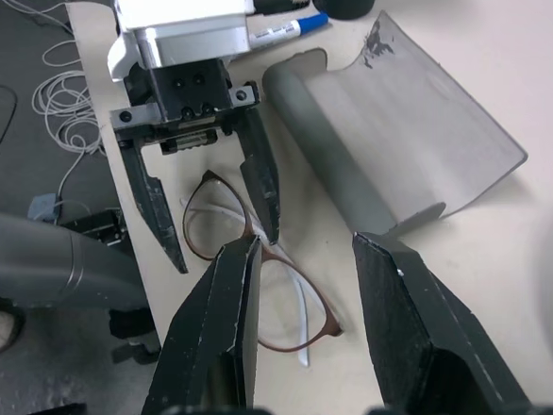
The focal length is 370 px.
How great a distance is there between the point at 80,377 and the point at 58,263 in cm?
54.1

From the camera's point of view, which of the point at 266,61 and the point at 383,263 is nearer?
the point at 383,263

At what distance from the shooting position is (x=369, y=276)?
0.090 m

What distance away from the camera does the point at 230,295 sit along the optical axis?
0.227ft

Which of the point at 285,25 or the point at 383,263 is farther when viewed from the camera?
the point at 285,25

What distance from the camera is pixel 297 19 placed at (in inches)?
12.49

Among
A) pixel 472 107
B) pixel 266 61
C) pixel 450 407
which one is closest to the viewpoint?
pixel 450 407

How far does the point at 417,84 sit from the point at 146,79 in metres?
0.188

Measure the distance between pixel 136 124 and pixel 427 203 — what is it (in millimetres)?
171

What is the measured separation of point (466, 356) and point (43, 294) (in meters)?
0.453

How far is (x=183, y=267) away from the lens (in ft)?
0.588

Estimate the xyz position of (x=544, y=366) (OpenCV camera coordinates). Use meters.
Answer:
(0.134, 0.080, 0.189)

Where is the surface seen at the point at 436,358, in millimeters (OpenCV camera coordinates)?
(26, 25, 61)

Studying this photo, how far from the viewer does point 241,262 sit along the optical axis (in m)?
0.078

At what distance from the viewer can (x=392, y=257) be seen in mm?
78

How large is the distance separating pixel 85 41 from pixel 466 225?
31.1 centimetres

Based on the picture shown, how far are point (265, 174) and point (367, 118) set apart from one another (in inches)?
4.10

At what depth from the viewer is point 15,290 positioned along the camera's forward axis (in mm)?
377

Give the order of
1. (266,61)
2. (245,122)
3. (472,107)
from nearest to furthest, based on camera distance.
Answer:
(245,122) < (472,107) < (266,61)

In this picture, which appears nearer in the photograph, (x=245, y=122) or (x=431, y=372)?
(x=431, y=372)

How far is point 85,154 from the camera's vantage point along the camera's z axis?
3.365ft

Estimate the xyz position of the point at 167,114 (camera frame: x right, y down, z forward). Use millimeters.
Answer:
(-49, -42, 165)

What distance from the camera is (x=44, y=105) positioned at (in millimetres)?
1107
